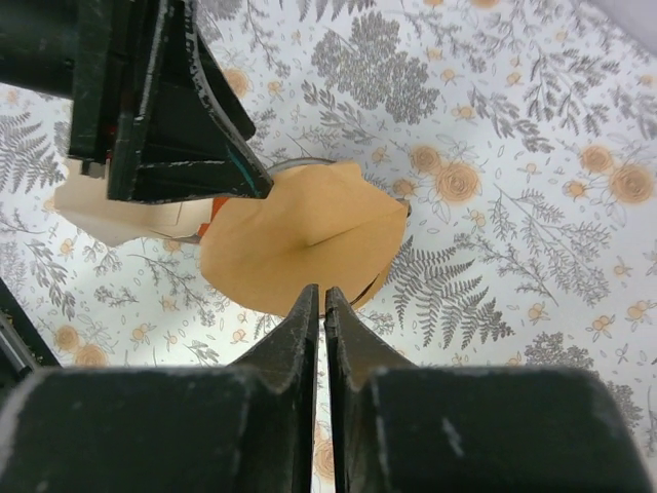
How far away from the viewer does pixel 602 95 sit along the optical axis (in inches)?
16.34

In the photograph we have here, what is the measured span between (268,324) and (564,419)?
0.41 meters

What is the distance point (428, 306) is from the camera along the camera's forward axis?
0.41 meters

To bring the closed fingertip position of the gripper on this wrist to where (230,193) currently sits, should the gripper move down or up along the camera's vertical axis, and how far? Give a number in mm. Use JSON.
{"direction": "up", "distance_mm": 48}

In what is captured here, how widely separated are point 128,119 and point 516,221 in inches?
14.71

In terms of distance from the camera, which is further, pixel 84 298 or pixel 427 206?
pixel 84 298

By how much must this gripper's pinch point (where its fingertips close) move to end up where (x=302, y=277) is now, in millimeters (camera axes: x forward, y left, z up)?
(105, 13, -1)

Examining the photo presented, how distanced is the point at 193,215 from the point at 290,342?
0.819 ft

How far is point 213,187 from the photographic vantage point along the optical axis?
8.52 inches

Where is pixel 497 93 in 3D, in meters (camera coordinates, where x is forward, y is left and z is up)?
(0.429, -0.183, 0.165)

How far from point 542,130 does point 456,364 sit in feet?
0.85

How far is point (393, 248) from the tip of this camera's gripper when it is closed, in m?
0.10

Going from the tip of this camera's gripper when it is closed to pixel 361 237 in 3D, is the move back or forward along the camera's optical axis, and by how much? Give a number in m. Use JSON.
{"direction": "forward", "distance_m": 0.097}

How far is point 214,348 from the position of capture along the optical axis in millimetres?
436

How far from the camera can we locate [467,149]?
42.6 centimetres

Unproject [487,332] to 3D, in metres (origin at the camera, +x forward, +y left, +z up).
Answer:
(0.404, -0.162, -0.085)

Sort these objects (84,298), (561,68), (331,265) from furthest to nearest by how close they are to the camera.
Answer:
(84,298) > (561,68) > (331,265)

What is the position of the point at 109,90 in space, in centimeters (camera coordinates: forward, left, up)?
(16.9, 9.2, 6.6)

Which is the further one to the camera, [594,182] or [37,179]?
[37,179]

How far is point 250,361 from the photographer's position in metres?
0.08

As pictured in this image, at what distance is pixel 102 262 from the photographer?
18.21 inches

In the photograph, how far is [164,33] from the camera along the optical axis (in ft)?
0.47

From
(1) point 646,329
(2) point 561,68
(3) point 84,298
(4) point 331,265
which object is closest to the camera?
(4) point 331,265

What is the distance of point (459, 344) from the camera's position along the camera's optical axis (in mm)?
406

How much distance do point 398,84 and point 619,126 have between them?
231 mm

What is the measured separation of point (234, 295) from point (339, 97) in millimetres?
287

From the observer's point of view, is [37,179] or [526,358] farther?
[37,179]
